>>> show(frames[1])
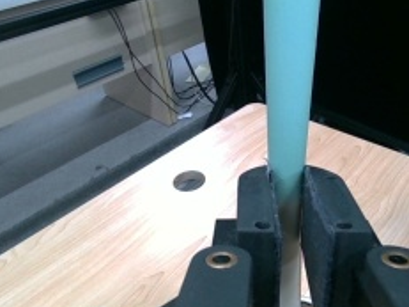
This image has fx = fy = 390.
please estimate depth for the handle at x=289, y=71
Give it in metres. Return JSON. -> {"answer_m": 0.08}
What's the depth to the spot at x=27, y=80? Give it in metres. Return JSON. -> {"answer_m": 1.43}
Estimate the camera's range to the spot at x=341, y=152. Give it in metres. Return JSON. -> {"answer_m": 0.60}
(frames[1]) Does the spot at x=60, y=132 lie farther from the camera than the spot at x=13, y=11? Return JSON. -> {"answer": true}
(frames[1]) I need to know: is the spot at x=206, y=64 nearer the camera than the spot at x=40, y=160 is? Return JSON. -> {"answer": false}
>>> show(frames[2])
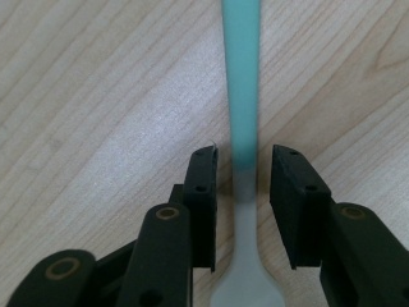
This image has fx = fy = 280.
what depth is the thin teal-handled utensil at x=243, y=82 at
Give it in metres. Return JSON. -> {"answer_m": 0.11}
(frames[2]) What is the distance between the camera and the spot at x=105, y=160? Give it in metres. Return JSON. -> {"answer_m": 0.12}
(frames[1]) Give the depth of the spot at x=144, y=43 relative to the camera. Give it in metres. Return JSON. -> {"answer_m": 1.68}
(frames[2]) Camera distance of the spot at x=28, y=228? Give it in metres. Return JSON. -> {"answer_m": 0.13}
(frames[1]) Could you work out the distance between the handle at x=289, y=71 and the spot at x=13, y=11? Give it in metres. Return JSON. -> {"answer_m": 1.39}
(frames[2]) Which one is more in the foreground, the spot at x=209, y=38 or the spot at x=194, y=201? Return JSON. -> {"answer": "spot at x=194, y=201"}
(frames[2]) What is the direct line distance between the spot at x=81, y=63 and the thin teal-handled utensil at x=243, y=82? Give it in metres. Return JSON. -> {"answer_m": 0.07}
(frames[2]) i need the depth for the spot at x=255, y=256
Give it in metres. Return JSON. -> {"answer_m": 0.11}
